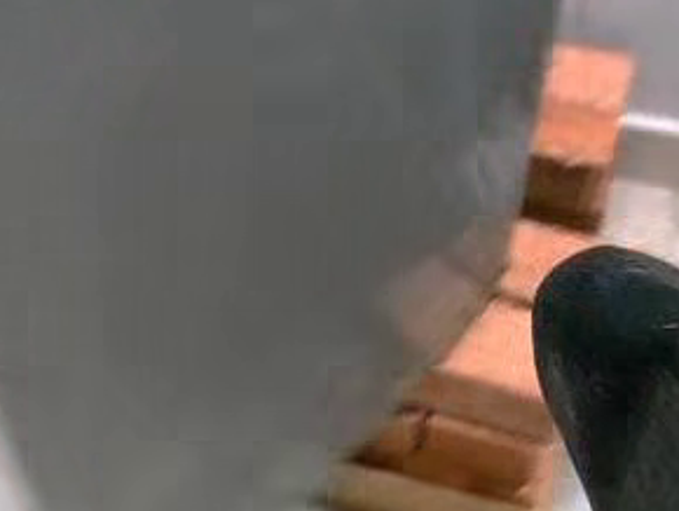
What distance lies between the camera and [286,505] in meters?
0.726

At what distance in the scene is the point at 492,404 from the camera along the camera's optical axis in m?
0.787

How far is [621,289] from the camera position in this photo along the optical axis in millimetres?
93

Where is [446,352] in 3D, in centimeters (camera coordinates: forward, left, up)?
(79.9, -8.4, -7.9)

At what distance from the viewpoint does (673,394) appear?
3.13 inches

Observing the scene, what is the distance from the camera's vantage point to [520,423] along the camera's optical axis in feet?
2.581

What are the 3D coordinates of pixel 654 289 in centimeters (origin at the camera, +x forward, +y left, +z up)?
(9.0, -2.8, -0.3)

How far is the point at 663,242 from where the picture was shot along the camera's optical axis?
1100mm

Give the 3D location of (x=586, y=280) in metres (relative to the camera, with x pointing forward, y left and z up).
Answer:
(0.099, -0.024, -0.002)

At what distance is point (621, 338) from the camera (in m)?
0.089

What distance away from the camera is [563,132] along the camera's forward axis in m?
0.938

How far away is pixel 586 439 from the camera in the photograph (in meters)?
0.096
